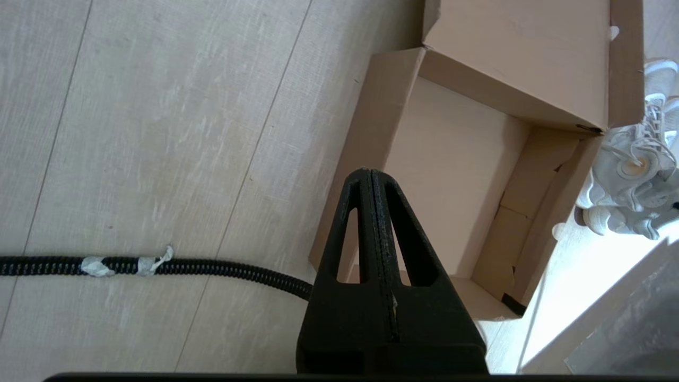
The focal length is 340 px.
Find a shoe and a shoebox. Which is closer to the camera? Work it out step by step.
Shoe: pixel (616, 219), depth: about 63.7 cm
Shoebox: pixel (489, 107), depth: about 53.4 cm
Comparison: 53.4 < 63.7
Closer: shoebox
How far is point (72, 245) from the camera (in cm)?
40.0
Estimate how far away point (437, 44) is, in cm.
35.0
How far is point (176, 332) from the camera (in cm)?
47.4
